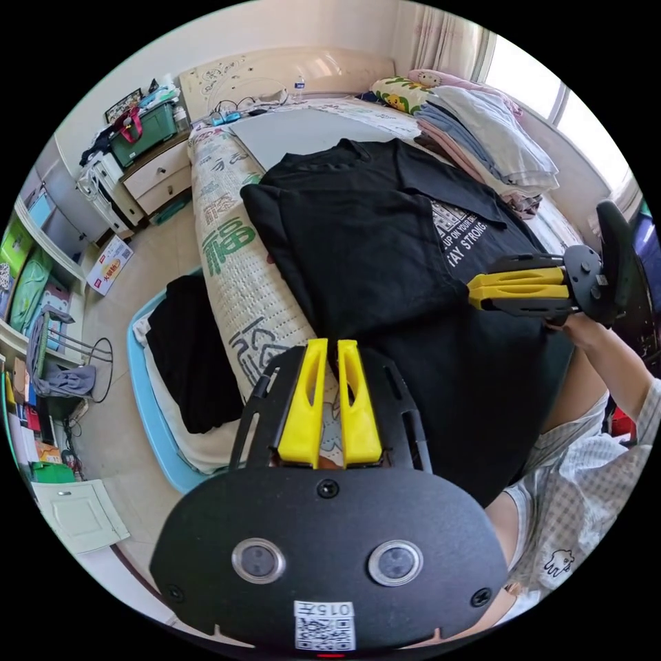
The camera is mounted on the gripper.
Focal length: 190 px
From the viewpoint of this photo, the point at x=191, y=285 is 426 mm away.
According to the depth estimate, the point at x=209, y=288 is 254 mm from the camera.
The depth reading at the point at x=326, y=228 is 226 mm.
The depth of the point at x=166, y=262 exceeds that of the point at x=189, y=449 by 475 mm.
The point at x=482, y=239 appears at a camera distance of 243 mm.
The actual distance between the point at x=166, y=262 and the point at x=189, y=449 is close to 1079 mm.
